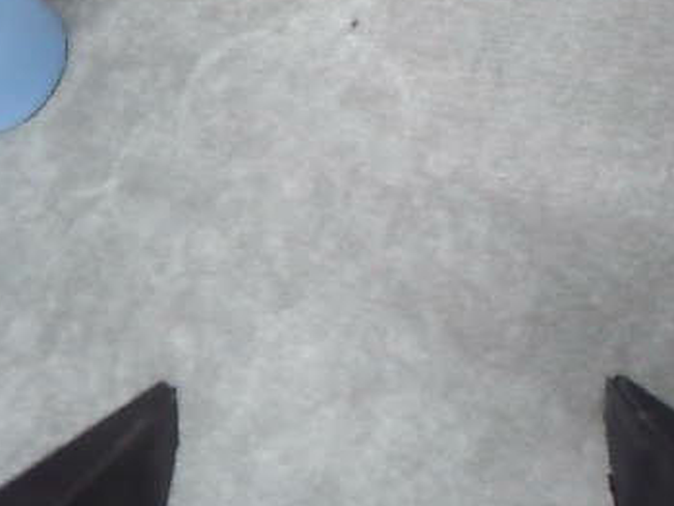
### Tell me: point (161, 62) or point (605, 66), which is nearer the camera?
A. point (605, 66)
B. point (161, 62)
A

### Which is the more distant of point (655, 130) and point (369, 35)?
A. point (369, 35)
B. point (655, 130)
A

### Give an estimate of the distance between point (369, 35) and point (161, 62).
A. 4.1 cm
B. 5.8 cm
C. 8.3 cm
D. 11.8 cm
C

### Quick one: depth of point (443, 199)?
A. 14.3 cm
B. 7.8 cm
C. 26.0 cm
C

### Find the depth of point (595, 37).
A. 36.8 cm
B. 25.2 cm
B

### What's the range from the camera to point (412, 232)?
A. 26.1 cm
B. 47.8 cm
A

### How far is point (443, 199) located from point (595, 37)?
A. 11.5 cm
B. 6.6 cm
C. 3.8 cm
B

